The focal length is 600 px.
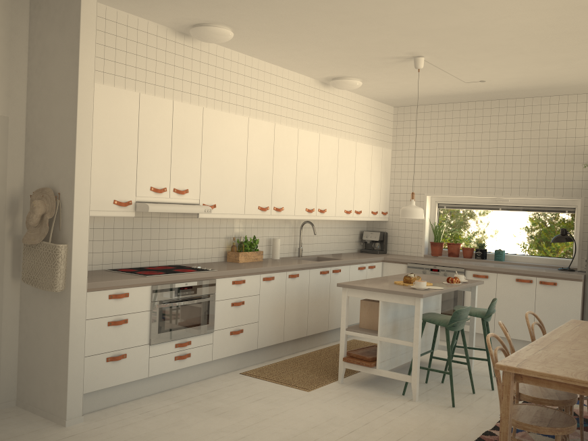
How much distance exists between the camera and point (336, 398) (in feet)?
15.6

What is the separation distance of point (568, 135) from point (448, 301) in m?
2.31

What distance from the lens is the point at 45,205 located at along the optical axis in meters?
3.98

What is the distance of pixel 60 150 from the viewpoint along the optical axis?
13.0 ft

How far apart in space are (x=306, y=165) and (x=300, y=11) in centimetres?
234

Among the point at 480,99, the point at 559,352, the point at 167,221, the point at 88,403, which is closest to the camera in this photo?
the point at 559,352

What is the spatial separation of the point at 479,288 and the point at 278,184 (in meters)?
2.62

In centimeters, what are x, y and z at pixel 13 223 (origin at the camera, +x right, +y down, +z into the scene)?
(-196, 2, 420)

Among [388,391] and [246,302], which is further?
[246,302]

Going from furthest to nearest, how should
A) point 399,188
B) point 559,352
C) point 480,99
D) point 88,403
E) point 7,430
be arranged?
1. point 399,188
2. point 480,99
3. point 88,403
4. point 7,430
5. point 559,352

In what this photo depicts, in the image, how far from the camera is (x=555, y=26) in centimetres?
437

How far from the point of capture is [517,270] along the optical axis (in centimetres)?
648

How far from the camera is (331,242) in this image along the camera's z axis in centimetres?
753

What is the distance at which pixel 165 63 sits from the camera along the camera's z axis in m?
4.81

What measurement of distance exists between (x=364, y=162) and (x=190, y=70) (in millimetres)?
3019

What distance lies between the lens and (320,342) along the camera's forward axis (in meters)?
6.52

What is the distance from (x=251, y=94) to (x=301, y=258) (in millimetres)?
2042

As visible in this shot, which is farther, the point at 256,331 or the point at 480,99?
the point at 480,99

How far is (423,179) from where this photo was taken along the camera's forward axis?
7763 millimetres

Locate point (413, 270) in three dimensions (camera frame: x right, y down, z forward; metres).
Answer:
(1.44, 0.60, 7.20)

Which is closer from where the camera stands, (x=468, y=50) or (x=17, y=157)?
(x=17, y=157)

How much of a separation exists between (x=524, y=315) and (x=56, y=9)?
211 inches

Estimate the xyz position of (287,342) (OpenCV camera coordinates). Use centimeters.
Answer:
(-6, 123, 604)
